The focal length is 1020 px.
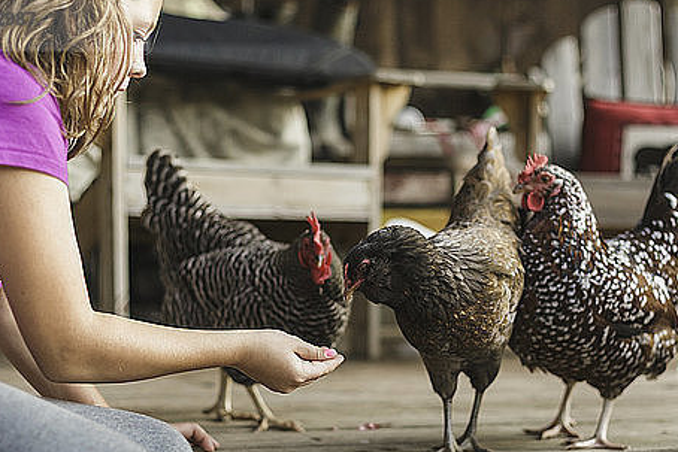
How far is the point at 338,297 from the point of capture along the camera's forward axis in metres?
1.86

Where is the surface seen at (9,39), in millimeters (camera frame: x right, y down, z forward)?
(-342, -194, 1075)

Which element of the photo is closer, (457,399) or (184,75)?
(457,399)

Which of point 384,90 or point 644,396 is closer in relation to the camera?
point 644,396

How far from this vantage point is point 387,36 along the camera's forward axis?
17.0ft

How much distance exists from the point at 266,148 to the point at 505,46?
2274 mm

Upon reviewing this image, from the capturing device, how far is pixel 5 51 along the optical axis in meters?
1.07

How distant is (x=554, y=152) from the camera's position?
348 cm

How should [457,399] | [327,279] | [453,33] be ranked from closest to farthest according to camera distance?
1. [327,279]
2. [457,399]
3. [453,33]

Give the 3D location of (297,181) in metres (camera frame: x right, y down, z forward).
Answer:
(-0.12, -0.13, 2.90)

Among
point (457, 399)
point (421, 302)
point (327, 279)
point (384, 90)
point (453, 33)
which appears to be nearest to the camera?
point (421, 302)

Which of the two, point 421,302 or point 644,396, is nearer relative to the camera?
point 421,302

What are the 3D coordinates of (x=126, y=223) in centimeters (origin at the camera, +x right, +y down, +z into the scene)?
(-56, -1, 269)

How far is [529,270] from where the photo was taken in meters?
1.69

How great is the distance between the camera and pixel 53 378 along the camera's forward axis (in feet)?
3.58

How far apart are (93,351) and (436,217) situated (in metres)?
3.03

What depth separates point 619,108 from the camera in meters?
3.34

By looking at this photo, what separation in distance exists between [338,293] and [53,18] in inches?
34.9

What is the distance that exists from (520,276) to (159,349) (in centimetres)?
73

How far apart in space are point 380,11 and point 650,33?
1870 millimetres

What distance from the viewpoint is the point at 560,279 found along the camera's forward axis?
65.8 inches

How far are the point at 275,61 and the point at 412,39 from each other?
2.15 meters

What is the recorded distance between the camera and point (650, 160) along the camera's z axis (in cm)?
330
